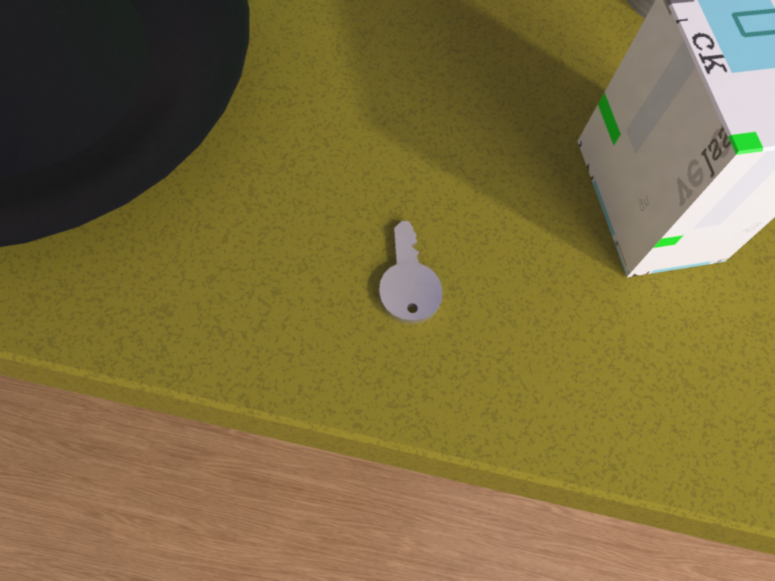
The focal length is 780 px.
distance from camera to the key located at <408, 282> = 11.6 inches.
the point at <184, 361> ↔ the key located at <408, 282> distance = 3.4 inches.
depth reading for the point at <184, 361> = 10.9 inches.
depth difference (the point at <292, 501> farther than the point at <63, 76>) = 34.1 inches.
